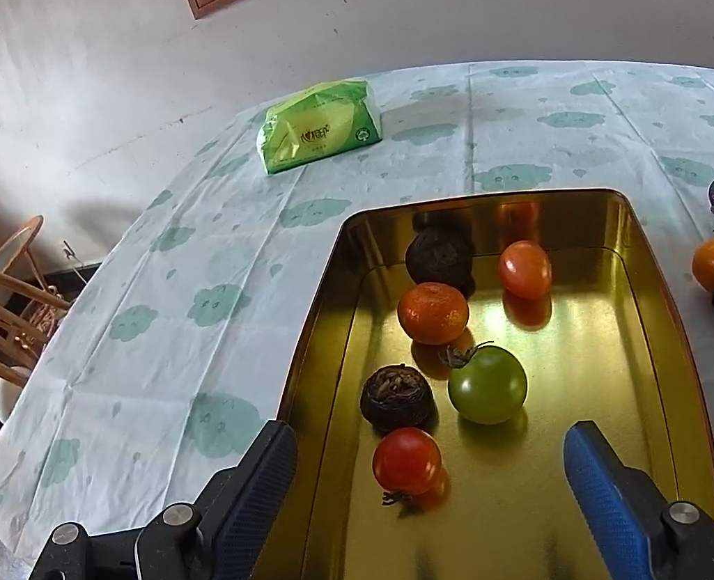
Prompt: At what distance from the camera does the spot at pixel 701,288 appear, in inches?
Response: 7.8 inches

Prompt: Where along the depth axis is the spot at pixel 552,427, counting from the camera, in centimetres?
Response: 18.2 centimetres

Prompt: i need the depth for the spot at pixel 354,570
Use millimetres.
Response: 166 millimetres

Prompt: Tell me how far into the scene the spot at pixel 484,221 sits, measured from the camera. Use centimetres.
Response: 25.3 centimetres

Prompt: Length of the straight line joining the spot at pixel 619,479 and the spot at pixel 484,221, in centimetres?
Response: 20.0 centimetres

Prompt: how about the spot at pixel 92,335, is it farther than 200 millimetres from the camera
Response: yes

